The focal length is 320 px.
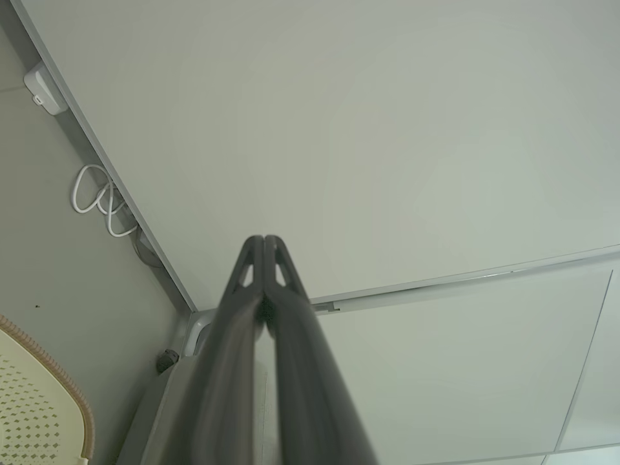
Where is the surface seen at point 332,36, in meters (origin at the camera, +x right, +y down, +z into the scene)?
(0.041, -0.360, 0.570)

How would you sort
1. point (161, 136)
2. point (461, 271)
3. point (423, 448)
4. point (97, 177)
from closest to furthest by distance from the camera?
point (161, 136)
point (97, 177)
point (461, 271)
point (423, 448)

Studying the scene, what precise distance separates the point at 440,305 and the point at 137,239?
88.3 cm

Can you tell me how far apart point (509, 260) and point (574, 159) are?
0.287m

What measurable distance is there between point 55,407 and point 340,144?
0.668 m

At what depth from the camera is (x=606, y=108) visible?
0.672 metres

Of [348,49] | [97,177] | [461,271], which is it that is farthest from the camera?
[461,271]

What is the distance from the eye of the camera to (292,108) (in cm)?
63.7

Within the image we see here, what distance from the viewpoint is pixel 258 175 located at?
0.715 metres

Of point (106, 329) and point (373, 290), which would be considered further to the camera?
point (373, 290)

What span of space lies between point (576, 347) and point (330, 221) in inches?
36.37

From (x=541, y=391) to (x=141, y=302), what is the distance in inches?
55.17

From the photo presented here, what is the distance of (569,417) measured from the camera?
132.9cm

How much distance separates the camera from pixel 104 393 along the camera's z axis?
24.44 inches

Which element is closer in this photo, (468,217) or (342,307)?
(468,217)

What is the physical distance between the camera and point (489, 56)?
0.608 m

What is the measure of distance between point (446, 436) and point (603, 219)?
106.4cm

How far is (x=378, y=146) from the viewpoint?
27.36 inches

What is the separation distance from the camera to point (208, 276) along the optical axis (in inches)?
34.71

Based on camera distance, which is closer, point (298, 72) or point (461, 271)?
point (298, 72)

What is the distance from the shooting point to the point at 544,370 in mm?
1142

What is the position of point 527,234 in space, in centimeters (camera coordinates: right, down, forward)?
(54.1, 0.5, 84.5)

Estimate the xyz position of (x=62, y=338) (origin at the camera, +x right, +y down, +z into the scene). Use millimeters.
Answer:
(-471, 204, 548)
